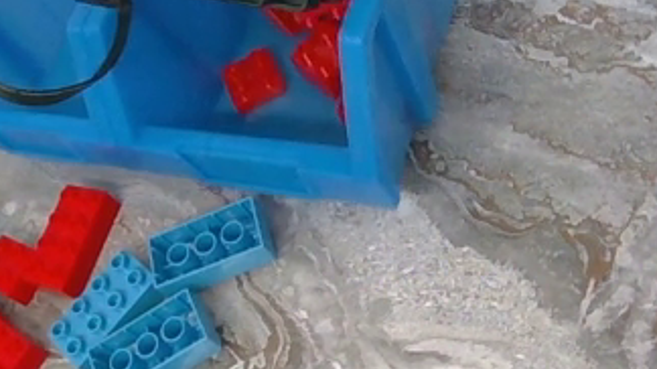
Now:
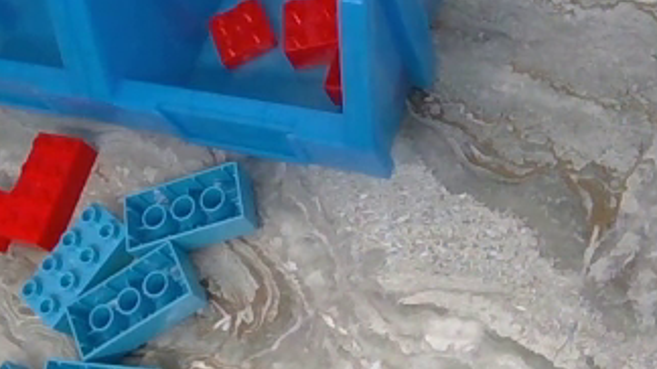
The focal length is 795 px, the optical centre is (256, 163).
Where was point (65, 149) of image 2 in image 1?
[91, 200]
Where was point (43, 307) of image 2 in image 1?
[70, 347]
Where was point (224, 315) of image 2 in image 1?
[237, 360]
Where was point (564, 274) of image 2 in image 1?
[561, 324]
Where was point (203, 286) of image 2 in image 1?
[218, 333]
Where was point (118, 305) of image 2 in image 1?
[137, 349]
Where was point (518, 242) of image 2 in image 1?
[517, 293]
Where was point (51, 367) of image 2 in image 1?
out of view
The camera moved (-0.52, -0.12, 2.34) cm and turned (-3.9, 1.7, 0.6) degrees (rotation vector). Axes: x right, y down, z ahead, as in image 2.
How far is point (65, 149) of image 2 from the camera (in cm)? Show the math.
Same point in image 1: (91, 200)
Lens distortion: small
Corrected for the turn = (91, 200) rotated by (3.9, -1.7, -0.6) degrees = (67, 148)
Parallax in x = 67 - 65 = 2 px, too small to triangulate
Estimated depth ≈ 44.3 cm
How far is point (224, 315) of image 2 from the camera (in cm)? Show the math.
Same point in image 1: (237, 360)
Lens distortion: small
Corrected for the turn = (237, 360) rotated by (3.9, -1.7, -0.6) degrees = (216, 304)
Parallax in y = 304 - 315 = -11 px
Pixels from centre = 304 - 163 = 141 px
Depth = (focal length · move down - pixels from centre · move ahead) / parallax = (795 · (-0.12) - 141 · 2.34) / (-11) = (-95.4 - 329.94) / (-11) = -425.34 / (-11) = 38.7 cm
